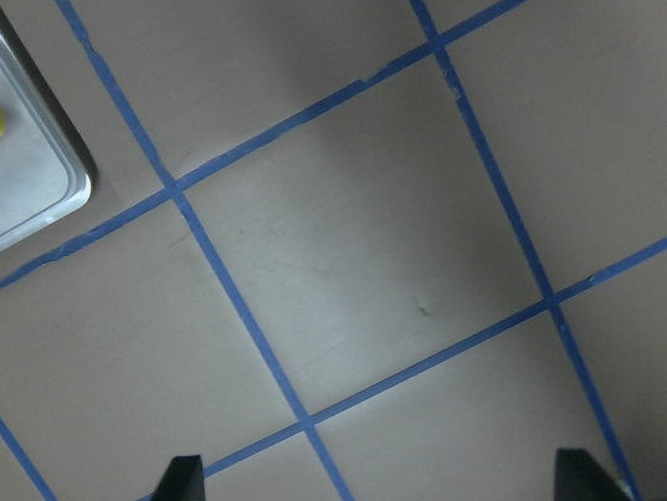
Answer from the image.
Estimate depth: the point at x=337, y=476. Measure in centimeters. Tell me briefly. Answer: It's 53.0 centimeters away.
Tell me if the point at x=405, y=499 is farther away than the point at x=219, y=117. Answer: yep
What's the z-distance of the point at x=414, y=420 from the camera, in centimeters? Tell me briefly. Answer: Close to 52.2 centimeters.
